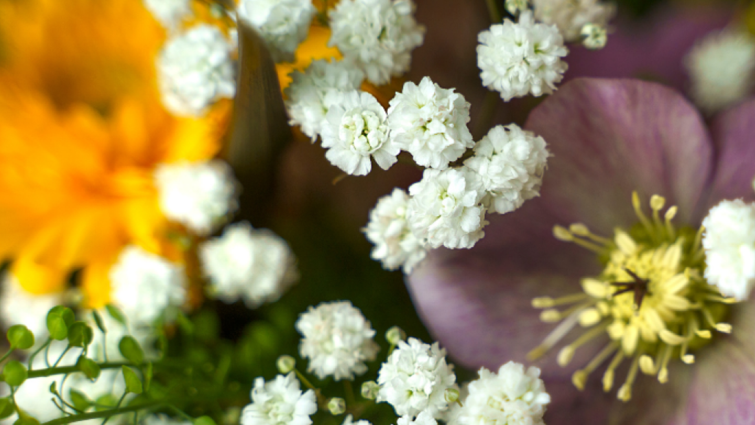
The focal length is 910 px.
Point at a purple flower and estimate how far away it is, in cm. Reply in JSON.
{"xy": [597, 196], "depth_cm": 12.4}
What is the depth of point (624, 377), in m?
0.126
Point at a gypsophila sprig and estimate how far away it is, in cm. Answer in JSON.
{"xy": [504, 410], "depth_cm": 9.9}
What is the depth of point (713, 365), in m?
0.119
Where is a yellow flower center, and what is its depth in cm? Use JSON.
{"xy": [636, 299], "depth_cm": 11.7}
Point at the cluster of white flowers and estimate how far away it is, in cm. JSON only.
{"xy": [737, 247], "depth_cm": 9.4}
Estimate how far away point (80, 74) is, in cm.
15.5
